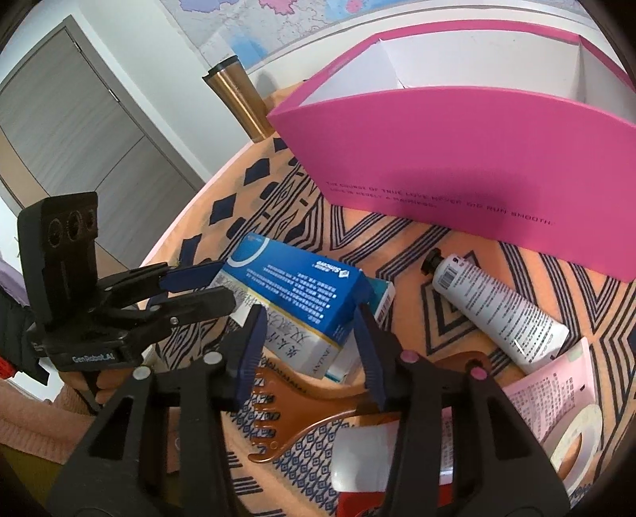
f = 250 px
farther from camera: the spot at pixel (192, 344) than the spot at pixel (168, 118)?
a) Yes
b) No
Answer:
b
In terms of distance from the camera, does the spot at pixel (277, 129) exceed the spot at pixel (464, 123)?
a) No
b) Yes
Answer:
b
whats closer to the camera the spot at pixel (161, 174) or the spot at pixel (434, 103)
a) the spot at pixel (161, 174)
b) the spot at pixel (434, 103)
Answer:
b
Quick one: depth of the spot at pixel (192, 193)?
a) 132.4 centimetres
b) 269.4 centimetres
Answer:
a
